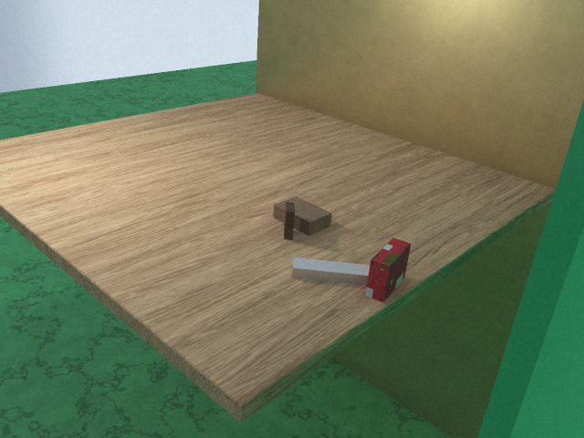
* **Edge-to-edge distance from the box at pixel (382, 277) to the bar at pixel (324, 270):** 0.005 meters
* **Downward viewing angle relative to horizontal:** 27 deg
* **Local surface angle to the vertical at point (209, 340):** 90 deg
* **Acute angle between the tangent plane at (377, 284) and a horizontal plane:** 90 deg
